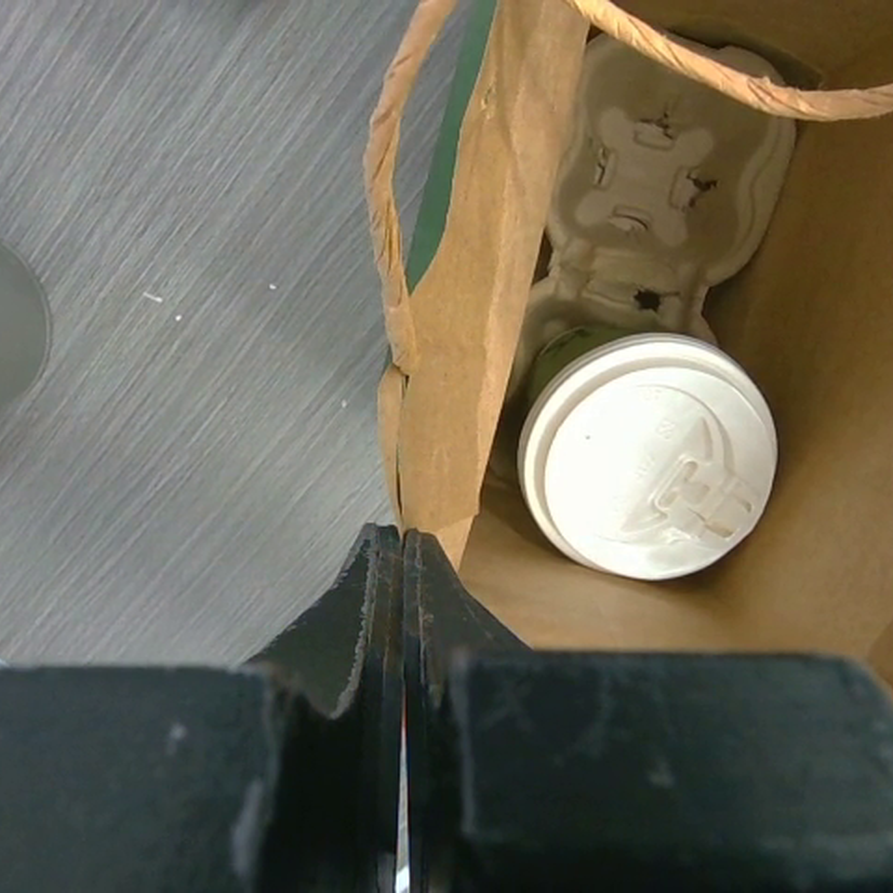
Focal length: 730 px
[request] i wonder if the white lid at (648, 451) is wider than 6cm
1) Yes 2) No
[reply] 1
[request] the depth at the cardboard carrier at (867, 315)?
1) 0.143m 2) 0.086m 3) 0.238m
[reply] 3
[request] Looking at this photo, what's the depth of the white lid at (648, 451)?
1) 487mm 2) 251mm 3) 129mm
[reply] 2
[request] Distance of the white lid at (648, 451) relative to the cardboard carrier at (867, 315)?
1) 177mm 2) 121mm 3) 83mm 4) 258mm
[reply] 3
